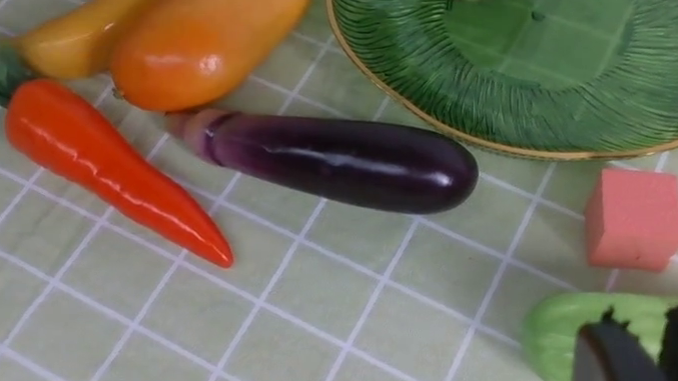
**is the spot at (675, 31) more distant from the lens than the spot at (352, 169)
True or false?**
true

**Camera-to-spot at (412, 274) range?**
45.3 centimeters

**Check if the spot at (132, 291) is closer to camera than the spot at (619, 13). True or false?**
true

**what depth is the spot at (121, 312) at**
44.2 centimeters

